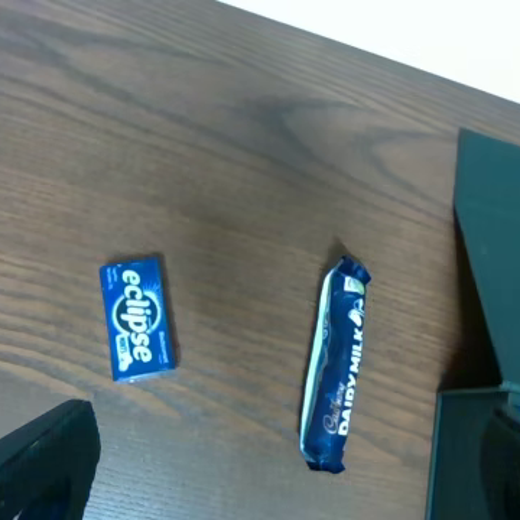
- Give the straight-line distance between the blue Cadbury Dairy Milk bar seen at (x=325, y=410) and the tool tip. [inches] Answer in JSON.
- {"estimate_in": 9.1}
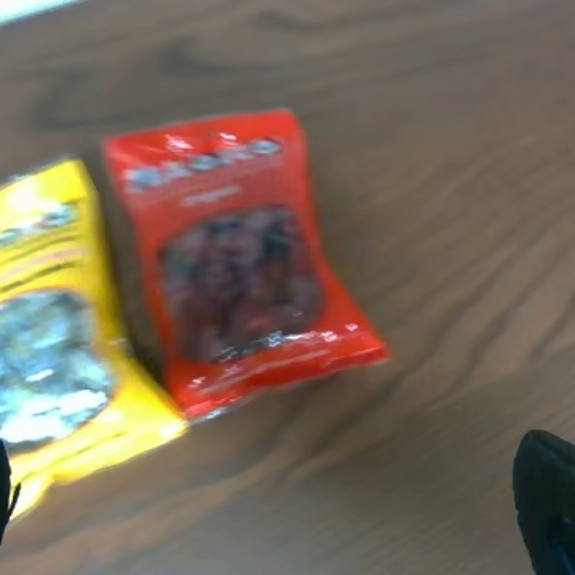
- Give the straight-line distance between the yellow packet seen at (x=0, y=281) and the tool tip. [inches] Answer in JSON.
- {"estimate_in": 8.3}
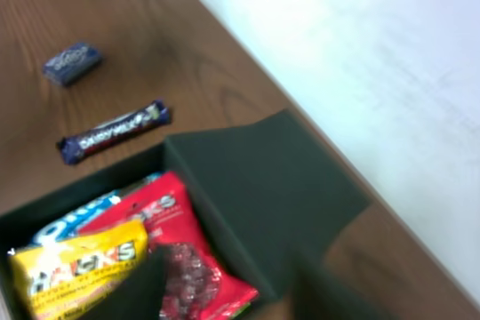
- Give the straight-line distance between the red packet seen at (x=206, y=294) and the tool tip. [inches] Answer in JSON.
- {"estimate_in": 7.9}
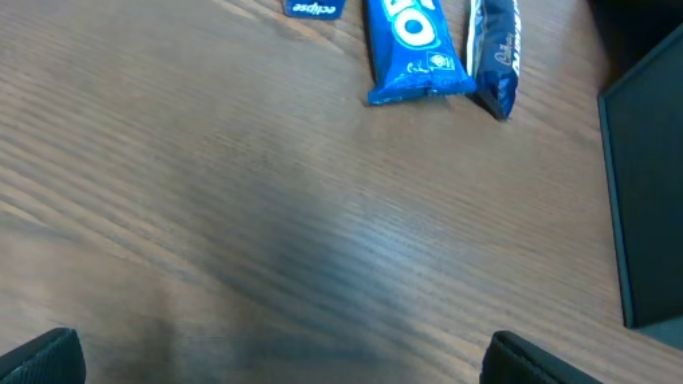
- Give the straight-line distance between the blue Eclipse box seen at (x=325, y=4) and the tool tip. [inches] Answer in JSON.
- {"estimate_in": 10.1}
